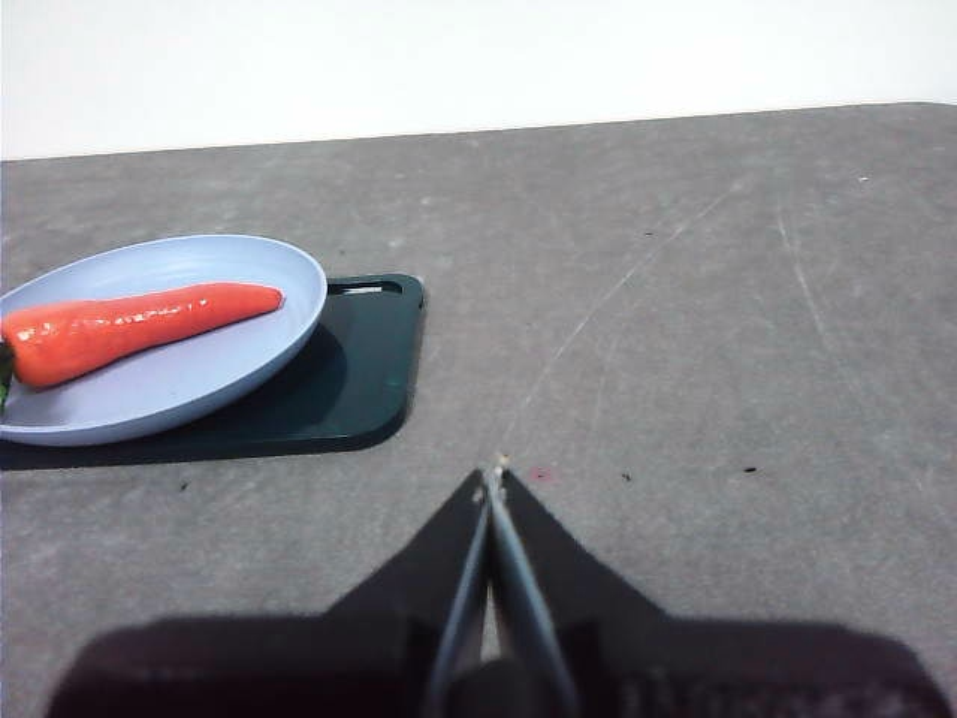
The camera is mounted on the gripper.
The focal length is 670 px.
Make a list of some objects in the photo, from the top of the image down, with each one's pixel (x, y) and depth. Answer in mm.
1. orange toy carrot: [50, 344]; 340 mm
2. black tray: [350, 386]; 350 mm
3. light blue plate: [157, 389]; 354 mm

